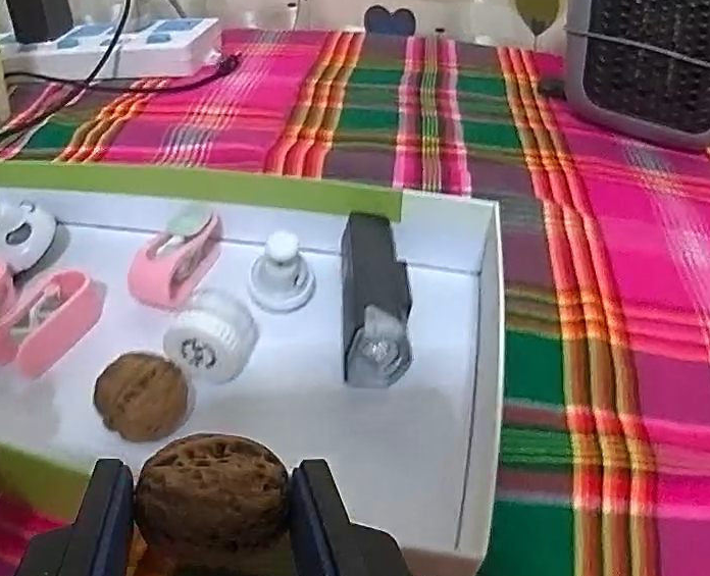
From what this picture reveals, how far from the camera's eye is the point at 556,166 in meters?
0.34

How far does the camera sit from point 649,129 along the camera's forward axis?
36.4 centimetres

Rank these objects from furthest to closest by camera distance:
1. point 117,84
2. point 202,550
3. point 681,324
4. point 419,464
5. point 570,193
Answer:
point 117,84, point 570,193, point 681,324, point 419,464, point 202,550

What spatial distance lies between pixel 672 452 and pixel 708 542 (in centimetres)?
3.5

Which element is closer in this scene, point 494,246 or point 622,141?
point 494,246

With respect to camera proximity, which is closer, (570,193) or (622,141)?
(570,193)

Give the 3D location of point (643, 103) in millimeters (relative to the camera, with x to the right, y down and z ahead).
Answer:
(186, -114, 355)

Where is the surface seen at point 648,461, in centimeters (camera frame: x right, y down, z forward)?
(10.1, 5.4, 18.8)

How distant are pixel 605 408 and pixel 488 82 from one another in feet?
0.96

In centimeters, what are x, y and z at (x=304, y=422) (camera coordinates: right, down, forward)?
(-1.5, 4.3, 19.7)

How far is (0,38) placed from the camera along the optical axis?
0.47 meters

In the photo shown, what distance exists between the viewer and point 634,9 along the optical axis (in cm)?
32.7

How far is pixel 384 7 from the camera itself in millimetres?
506

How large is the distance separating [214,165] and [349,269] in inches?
5.41

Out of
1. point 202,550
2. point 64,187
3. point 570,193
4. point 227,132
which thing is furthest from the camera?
point 227,132

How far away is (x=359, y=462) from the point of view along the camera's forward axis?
186 millimetres

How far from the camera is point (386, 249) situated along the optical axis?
0.23 meters

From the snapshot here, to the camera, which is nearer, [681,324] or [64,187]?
[681,324]

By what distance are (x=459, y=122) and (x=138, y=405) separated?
27.4 cm

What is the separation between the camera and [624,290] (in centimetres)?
25.6

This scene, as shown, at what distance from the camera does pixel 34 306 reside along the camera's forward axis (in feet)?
0.69

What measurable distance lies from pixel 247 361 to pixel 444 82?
297 mm

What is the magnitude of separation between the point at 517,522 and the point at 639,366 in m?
0.09
